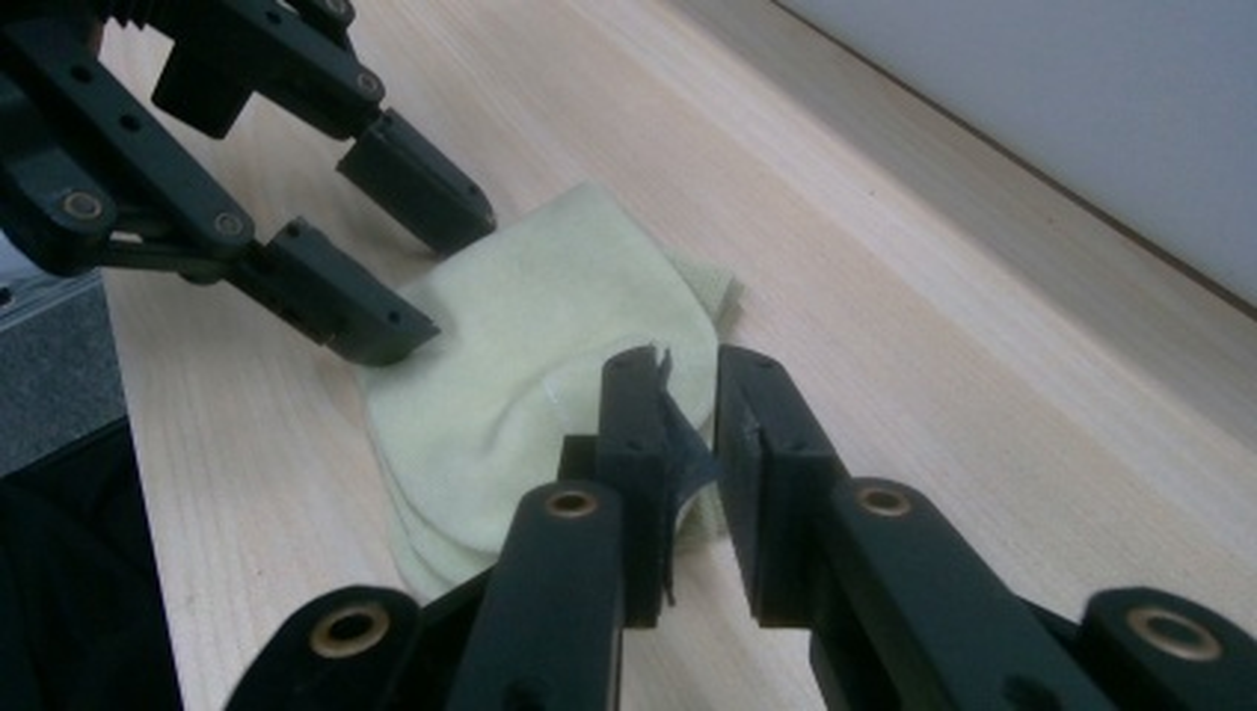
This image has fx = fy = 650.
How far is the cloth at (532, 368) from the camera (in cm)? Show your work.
Actual size: about 9.2 cm
Edge pixels: (383, 469), (688, 263)
Size in the image = sqrt((688 - 383)^2 + (469 - 263)^2) = 368 px
Depth = focal length * actual size / size in the image = 650 * 9.2 / 368 = 16.2 cm
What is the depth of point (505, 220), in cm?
19.6
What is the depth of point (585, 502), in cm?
6.7
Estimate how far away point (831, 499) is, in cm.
6.6
